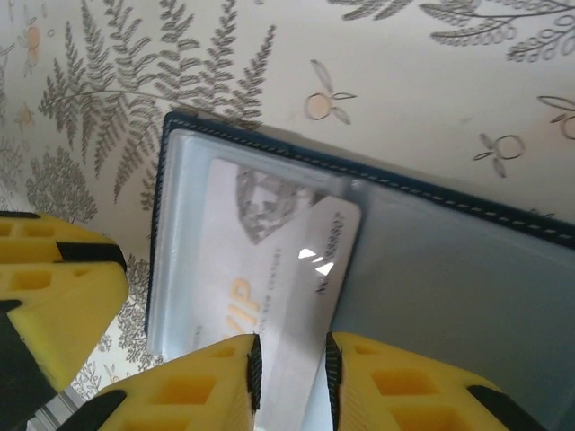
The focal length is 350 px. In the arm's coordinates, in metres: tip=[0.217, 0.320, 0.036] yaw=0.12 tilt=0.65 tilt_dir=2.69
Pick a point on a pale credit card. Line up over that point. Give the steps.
Pale credit card: pixel (287, 260)
Spot straight below the gripper: (319, 329)
Error right in the image ≈ -0.011 m
Error up in the image ≈ 0.019 m
Image right, in the arm's axes = (cos(yaw), sin(yaw)) = (cos(0.12), sin(0.12)) = (0.993, 0.120)
Image up, in the arm's axes = (-sin(yaw), cos(yaw)) = (-0.120, 0.993)
Move = error right × image right + error up × image up = -0.011 × (0.993, 0.120) + 0.019 × (-0.120, 0.993) = (-0.013, 0.018) m
New position = tip + move = (0.217, 0.320) + (-0.013, 0.018) = (0.204, 0.338) m
Distance to move = √((-0.013)² + 0.018²) = 0.022 m
Already lined up (within 0.02 m)? 0.022 ≥ 0.02, so no
